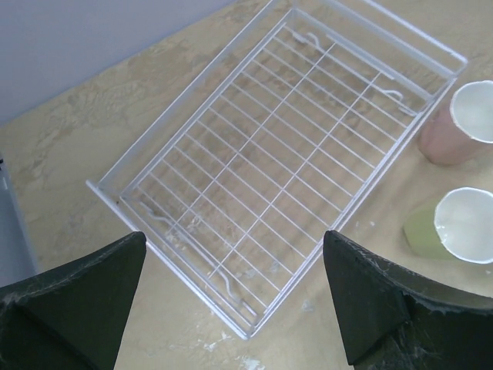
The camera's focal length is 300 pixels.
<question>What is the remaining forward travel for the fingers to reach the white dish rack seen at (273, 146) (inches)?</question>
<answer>11.5 inches</answer>
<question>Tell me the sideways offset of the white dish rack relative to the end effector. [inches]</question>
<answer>1.8 inches right</answer>
